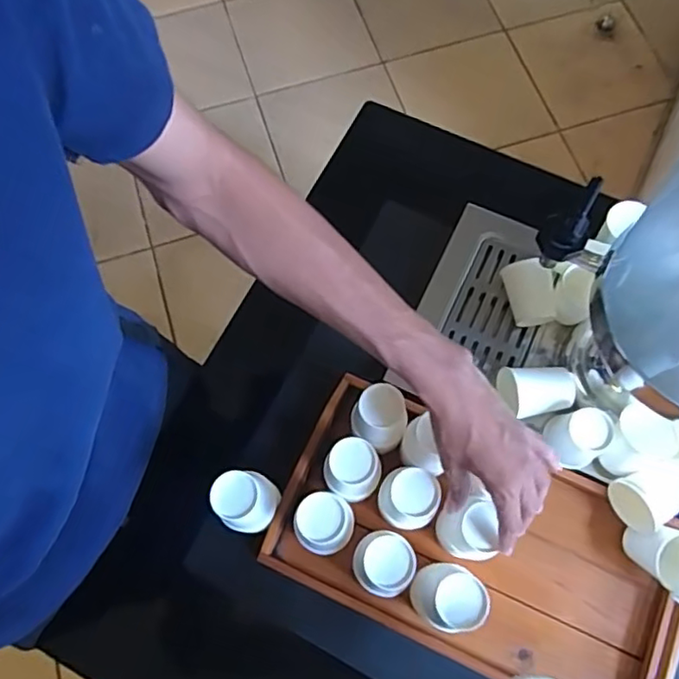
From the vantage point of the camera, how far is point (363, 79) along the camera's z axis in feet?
5.783

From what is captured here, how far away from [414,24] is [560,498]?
1.606 meters

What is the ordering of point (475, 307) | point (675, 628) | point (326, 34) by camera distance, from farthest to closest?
1. point (326, 34)
2. point (475, 307)
3. point (675, 628)

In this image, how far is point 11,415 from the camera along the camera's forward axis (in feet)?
1.138

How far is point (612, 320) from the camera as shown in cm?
51.6

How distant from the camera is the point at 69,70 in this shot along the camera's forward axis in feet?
0.924

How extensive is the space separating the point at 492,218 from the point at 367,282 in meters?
0.365

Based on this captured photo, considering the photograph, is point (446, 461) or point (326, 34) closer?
point (446, 461)

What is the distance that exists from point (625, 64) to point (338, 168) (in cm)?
144.5

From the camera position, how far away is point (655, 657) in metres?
0.586

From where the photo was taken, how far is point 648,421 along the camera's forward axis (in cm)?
61.4

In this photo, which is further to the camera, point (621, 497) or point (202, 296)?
point (202, 296)

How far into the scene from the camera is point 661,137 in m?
1.735

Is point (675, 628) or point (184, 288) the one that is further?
point (184, 288)

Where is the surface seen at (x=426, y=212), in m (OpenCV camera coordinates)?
(0.117, -0.170, 0.805)

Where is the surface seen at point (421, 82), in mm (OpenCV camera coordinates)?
(247, -770, 1795)

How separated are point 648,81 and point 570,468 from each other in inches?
63.04

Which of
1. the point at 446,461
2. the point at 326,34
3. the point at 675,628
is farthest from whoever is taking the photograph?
the point at 326,34

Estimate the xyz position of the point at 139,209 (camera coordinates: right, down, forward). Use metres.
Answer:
(-0.525, -0.341, 1.574)

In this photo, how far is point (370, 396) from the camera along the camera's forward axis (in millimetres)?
585

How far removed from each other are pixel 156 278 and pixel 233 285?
12.52 inches

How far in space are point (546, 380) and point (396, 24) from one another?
1.538 metres

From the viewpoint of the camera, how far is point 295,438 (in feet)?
2.428
